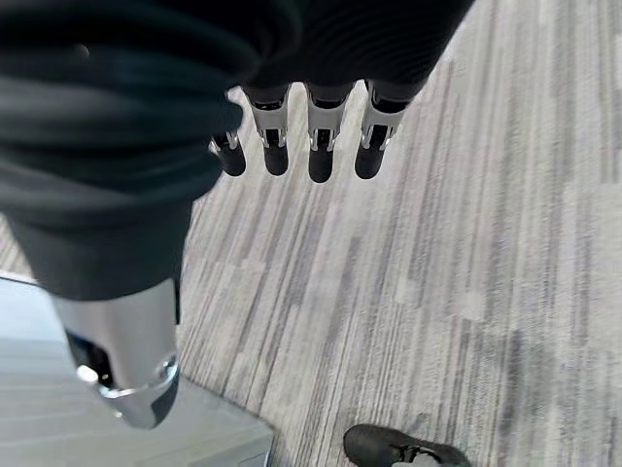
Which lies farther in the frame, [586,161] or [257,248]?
[257,248]

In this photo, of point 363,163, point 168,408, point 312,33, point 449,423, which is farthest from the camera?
point 449,423

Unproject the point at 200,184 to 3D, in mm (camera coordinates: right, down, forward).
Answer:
(-19, -13, 62)

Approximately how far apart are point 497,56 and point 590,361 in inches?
22.61

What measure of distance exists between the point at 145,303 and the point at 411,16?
0.084m

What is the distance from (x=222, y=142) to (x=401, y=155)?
0.569 m

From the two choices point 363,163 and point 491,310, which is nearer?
point 363,163

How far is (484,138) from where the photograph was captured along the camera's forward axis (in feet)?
1.866

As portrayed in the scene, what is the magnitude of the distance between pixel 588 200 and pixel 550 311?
0.189 meters

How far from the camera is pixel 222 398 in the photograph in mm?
613

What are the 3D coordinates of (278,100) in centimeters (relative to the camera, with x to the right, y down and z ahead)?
(-0.7, -6.0, 12.5)

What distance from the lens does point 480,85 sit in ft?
1.994

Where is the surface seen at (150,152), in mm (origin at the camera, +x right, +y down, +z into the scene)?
(-24, -16, 51)

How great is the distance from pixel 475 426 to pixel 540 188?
0.390 m

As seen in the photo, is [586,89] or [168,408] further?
[586,89]

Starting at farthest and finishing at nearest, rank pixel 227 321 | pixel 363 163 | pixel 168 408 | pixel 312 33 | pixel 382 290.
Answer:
1. pixel 227 321
2. pixel 382 290
3. pixel 363 163
4. pixel 168 408
5. pixel 312 33

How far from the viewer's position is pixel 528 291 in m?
0.466

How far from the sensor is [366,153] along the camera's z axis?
6.28 inches

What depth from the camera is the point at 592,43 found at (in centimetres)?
54.5

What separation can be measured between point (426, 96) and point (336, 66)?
0.688 meters

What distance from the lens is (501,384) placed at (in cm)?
44.3

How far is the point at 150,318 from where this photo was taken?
6.8 centimetres

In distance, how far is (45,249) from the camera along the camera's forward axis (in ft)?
0.172
